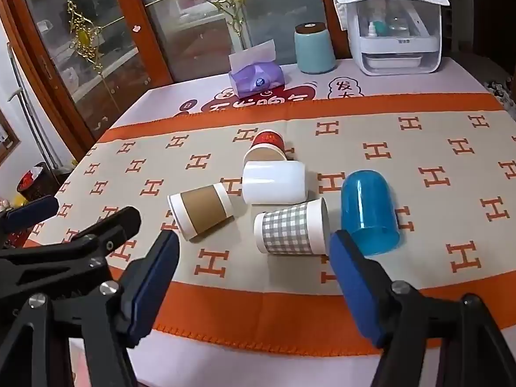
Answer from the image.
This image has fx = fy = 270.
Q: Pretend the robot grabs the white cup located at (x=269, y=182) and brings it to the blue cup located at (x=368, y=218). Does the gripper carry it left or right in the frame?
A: right
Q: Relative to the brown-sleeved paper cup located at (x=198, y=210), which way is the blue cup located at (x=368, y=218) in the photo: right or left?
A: right
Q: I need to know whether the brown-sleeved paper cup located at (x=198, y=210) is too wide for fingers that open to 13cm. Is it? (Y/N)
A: N
